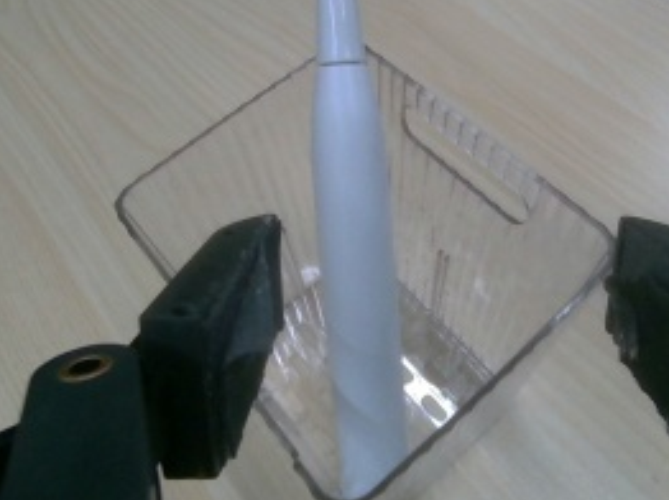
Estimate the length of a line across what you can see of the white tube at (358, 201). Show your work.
Actual size ≈ 2.2 cm
Edges: (317, 205), (389, 199)
Apparent size = √((389 - 317)² + (205 - 199)²) = 72 px
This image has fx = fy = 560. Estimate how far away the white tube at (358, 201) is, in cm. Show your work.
Distance from the camera = focal length · actual size / apparent size = 560 · 2.2 / 72 = 17.1 cm
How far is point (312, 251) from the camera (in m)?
0.238
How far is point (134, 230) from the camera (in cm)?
15.3
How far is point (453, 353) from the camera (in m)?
0.239
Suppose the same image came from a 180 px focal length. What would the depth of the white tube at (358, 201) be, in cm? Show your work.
Distance from the camera = focal length · actual size / apparent size = 180 · 2.2 / 72 = 5.5 cm
